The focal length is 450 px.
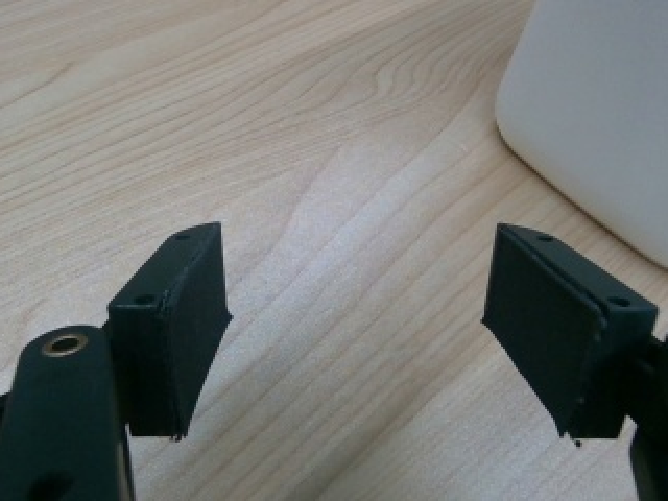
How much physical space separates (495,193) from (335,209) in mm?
59

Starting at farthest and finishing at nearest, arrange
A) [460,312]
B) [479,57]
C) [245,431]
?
[479,57] > [460,312] > [245,431]

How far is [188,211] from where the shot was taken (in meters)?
0.144

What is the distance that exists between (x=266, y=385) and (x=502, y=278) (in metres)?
0.064

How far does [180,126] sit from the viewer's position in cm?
16.4

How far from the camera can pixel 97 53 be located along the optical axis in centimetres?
18.1

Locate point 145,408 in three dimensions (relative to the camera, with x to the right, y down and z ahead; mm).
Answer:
(-31, 26, 73)

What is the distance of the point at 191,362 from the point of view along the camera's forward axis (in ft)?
0.265

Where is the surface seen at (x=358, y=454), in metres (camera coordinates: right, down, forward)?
(0.006, 0.050, 0.111)

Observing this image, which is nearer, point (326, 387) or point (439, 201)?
point (326, 387)

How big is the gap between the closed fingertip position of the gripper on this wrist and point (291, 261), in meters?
0.033

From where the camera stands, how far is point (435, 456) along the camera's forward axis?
0.371ft

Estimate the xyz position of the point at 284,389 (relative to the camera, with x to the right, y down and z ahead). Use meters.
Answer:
(-0.013, 0.036, 0.118)

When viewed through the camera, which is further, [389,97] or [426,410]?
[389,97]

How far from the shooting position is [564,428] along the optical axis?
7.8 cm

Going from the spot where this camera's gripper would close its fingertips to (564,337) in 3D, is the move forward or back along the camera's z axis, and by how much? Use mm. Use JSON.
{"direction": "back", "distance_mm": 33}

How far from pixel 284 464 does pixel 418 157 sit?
0.113m

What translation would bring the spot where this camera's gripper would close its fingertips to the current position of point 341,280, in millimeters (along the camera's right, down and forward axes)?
(-5, 7, 25)

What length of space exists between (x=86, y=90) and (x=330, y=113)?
0.307ft

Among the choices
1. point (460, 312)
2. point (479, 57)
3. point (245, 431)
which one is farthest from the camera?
point (479, 57)

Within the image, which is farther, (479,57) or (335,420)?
(479,57)

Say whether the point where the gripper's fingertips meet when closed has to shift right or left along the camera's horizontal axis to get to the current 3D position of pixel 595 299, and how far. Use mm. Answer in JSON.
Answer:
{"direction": "right", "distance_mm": 35}

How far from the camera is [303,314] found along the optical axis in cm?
13.0

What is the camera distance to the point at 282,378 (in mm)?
119

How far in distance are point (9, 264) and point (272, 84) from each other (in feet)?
0.369

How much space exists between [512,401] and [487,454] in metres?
0.016

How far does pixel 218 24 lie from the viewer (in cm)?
20.0
